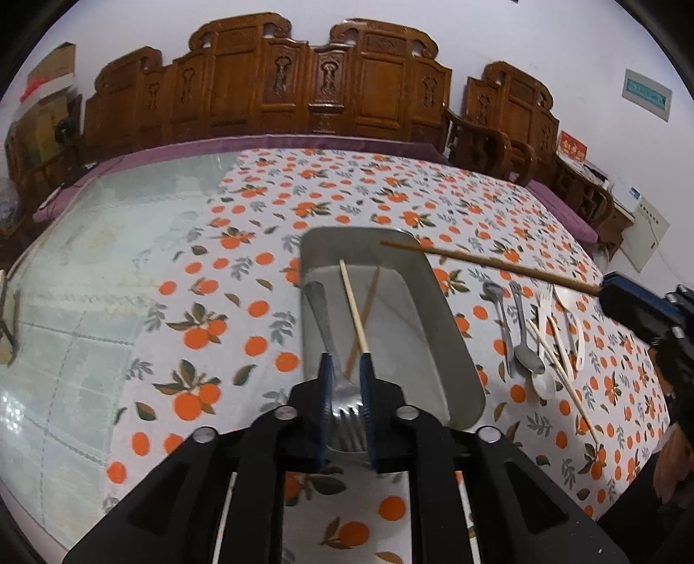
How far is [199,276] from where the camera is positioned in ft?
0.889

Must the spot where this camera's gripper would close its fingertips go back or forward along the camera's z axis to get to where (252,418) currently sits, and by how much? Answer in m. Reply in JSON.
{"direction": "forward", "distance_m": 0.051}

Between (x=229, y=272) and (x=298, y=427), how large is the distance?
0.802 feet

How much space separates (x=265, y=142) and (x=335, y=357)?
1.027 m

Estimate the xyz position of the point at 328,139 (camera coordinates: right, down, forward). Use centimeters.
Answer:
(-7.7, -67.0, 100.4)

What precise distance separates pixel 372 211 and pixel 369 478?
0.356m

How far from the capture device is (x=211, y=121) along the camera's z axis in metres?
0.959

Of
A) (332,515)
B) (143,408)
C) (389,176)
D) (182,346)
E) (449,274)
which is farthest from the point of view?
(389,176)

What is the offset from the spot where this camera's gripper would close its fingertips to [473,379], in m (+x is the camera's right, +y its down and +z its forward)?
(0.095, 0.028, 0.044)

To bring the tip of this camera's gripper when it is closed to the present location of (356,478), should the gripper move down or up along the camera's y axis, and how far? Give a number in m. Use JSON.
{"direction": "down", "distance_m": 0.098}

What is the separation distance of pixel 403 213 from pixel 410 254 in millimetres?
155

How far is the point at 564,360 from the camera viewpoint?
0.238m

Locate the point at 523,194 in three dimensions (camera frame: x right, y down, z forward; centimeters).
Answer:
(52.3, -29.7, 62.1)

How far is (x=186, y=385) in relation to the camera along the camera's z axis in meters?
0.188

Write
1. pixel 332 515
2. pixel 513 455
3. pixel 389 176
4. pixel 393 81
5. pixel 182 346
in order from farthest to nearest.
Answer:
pixel 393 81 > pixel 389 176 > pixel 182 346 > pixel 332 515 > pixel 513 455

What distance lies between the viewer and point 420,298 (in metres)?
0.265

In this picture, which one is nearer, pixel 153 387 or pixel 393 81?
pixel 153 387

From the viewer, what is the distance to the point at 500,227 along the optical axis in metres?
0.437

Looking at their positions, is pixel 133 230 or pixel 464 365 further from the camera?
pixel 133 230

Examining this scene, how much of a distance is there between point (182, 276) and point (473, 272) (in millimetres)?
366

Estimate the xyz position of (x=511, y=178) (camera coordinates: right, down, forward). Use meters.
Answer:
(0.635, -0.447, 0.811)

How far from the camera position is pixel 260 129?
1.023 metres

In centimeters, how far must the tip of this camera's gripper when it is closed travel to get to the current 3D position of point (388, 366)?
10.6

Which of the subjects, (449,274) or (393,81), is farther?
(393,81)

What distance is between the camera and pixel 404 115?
104.1 centimetres

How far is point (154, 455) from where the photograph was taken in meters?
0.140

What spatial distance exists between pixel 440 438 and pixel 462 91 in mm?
1559
